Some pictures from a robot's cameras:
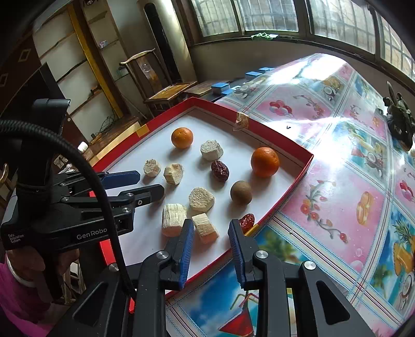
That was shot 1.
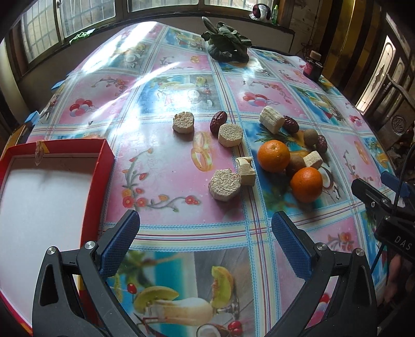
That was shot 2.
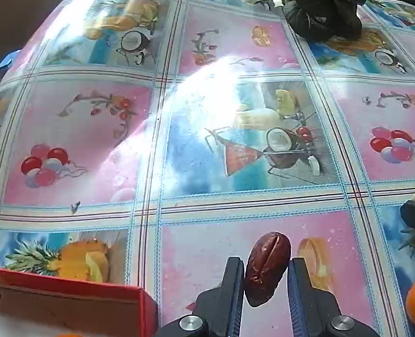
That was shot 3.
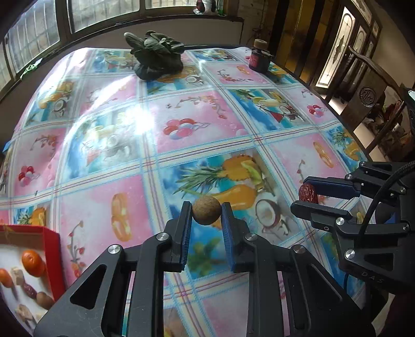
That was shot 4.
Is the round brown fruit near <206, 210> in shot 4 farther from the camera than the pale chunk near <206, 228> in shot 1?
no
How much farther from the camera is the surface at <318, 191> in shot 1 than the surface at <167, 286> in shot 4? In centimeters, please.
4.8 cm
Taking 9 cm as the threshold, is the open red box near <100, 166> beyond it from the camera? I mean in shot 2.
yes
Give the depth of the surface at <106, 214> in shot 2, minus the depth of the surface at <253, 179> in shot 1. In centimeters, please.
-6.5 cm
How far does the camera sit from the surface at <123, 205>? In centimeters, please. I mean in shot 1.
about 11.9 cm
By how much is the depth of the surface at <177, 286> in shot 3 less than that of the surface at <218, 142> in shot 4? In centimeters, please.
3.8 cm
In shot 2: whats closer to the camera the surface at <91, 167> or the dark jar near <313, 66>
the surface at <91, 167>
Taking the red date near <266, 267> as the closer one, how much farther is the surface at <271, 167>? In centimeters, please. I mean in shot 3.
about 10.2 cm
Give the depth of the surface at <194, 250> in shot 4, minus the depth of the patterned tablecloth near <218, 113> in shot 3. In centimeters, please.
-11.9 cm
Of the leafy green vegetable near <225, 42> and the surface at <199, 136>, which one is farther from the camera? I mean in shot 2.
the leafy green vegetable near <225, 42>
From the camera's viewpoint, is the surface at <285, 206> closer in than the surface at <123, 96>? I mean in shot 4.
yes
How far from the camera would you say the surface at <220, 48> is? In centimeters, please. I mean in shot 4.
about 45.5 cm
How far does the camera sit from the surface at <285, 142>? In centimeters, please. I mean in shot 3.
about 22.6 cm
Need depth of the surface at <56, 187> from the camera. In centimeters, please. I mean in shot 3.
about 22.4 cm
